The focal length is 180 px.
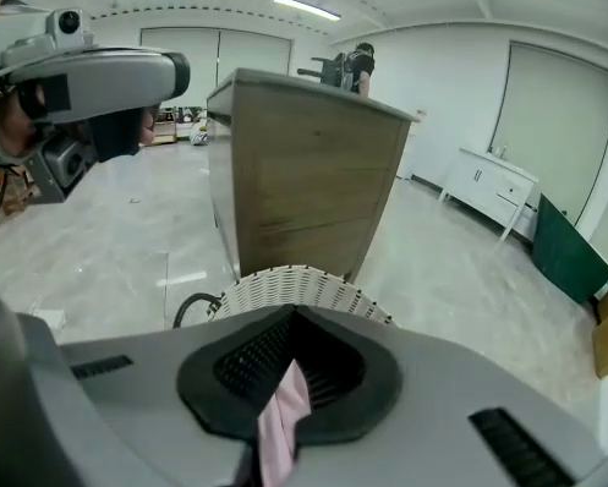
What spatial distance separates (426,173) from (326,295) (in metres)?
3.24

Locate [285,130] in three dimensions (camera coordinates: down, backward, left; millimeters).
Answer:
(-185, -268, 30)

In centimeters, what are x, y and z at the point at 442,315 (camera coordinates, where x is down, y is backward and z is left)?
(38.5, -81.7, -70.5)

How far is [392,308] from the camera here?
0.84 metres

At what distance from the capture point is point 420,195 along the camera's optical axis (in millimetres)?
2258

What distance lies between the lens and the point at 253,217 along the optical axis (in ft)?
1.14

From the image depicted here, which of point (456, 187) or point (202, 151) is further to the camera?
point (202, 151)

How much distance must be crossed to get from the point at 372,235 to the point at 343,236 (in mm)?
156

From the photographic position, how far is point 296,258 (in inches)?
19.27

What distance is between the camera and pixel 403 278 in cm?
100.4

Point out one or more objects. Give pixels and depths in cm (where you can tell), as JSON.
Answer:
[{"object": "pink cloth", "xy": [278, 431]}, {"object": "wooden cabinet", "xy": [310, 180], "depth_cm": 35.8}]

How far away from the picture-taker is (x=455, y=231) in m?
1.55

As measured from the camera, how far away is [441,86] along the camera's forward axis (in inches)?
73.78

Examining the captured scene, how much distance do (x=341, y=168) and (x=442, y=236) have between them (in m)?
1.55

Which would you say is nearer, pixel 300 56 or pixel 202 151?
pixel 202 151

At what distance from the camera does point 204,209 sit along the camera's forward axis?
1269 millimetres

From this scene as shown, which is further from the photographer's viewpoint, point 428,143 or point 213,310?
point 428,143

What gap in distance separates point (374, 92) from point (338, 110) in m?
4.04
